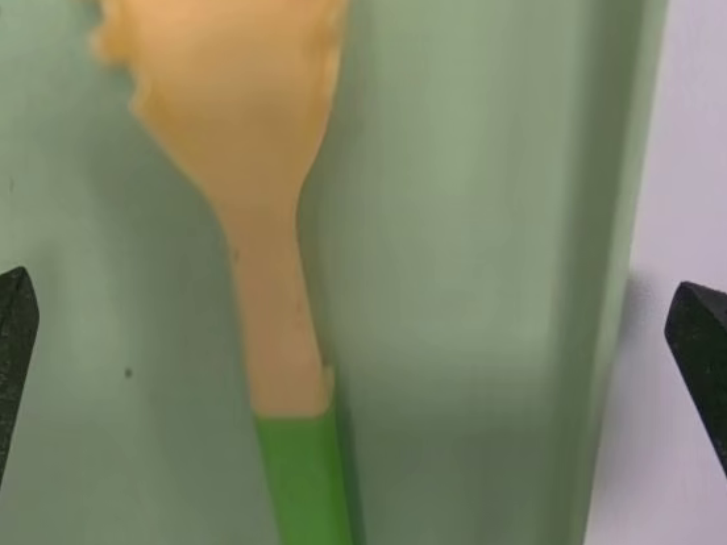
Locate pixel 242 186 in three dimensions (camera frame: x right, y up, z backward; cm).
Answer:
(-1.8, 1.2, -12.4)

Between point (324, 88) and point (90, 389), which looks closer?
point (324, 88)

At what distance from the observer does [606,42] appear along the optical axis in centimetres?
12.5

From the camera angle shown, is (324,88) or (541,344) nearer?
(324,88)

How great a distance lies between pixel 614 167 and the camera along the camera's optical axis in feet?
0.434

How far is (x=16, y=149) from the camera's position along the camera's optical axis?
0.139 meters

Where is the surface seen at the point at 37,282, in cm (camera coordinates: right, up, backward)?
(-5.9, -0.2, -15.0)

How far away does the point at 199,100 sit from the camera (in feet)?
0.390

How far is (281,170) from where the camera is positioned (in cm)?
12.3

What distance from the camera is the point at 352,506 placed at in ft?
0.550

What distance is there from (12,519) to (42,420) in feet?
0.100

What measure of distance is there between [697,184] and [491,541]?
79 mm

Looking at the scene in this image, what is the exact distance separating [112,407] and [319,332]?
45 mm

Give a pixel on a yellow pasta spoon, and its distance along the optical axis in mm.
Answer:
(266, 254), 129 mm

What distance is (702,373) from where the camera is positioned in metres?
0.118

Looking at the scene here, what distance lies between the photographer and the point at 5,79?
13.3 cm

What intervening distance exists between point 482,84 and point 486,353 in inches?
1.83

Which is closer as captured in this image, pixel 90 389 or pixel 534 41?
pixel 534 41
